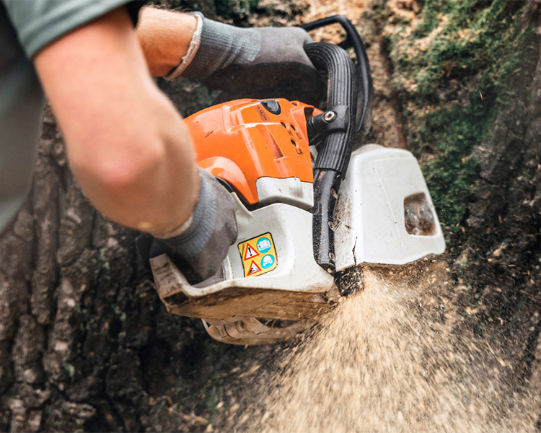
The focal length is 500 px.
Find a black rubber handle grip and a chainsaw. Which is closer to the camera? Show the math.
Black rubber handle grip: at (335, 98), depth: about 74.1 cm
Chainsaw: at (303, 206), depth: about 65.7 cm
Depths: 65.7 < 74.1
Closer to the camera: chainsaw
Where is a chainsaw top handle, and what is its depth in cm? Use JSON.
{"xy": [337, 128], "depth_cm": 71.8}
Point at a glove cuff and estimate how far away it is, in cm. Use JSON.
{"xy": [196, 223], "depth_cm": 50.6}
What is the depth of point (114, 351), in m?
0.86
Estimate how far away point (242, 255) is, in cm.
62.5
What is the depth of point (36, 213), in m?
0.86
